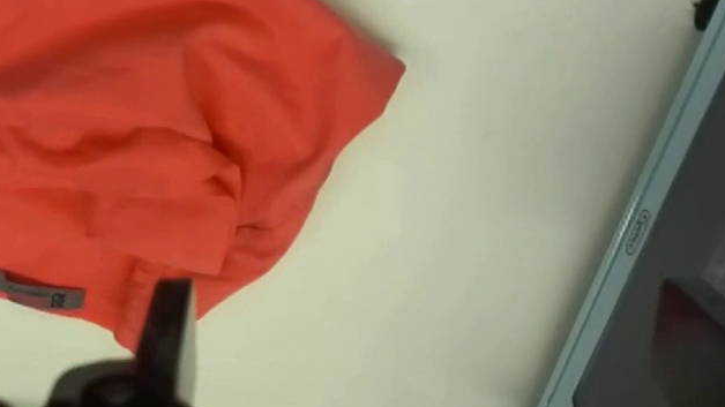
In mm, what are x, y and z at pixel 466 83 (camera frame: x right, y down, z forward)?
(56, -66, 476)

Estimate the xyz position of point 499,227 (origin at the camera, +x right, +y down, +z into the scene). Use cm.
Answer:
(7.9, 1.4, 51.5)

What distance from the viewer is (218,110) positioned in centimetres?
42.7

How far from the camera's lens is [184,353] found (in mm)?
132

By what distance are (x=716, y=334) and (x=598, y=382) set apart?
1.187ft

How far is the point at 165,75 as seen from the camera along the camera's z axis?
1.318 feet

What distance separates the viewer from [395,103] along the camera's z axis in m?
0.48

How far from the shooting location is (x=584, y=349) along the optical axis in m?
0.50

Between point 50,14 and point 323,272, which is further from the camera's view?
point 323,272

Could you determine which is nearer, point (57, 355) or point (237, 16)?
point (237, 16)

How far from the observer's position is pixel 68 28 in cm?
40.0

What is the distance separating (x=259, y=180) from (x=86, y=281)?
0.13 metres

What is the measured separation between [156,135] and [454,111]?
16.6cm

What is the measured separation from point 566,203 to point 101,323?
11.23 inches

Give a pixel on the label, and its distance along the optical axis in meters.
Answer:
(28,289), 0.480 meters

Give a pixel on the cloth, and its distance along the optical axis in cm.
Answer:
(54, 58), 39.6 cm

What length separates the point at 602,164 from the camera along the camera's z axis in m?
0.51

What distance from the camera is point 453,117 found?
0.48 m
